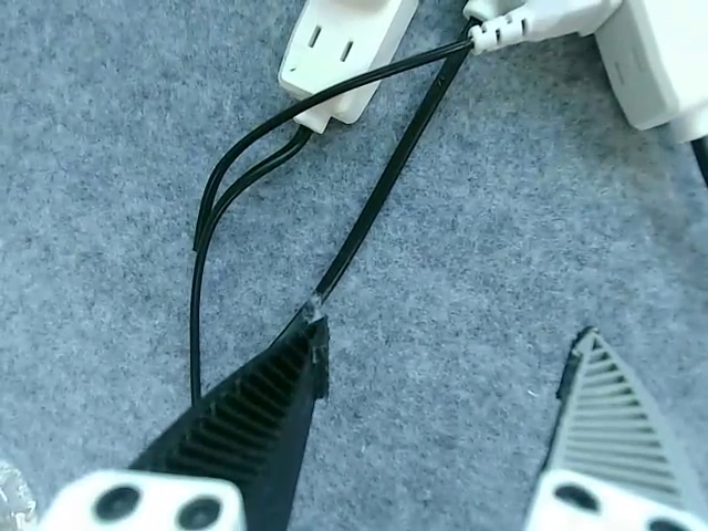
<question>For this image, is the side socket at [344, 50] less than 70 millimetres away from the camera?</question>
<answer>No</answer>
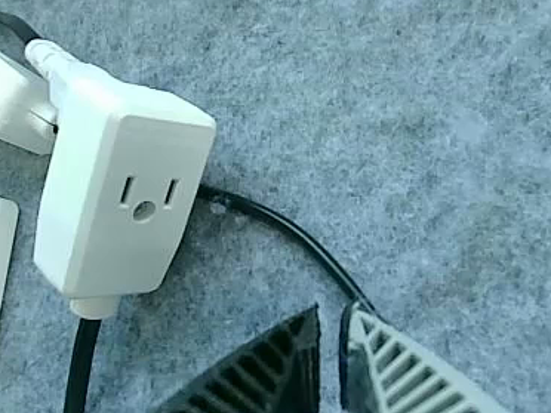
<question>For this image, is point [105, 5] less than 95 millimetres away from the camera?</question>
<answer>No</answer>
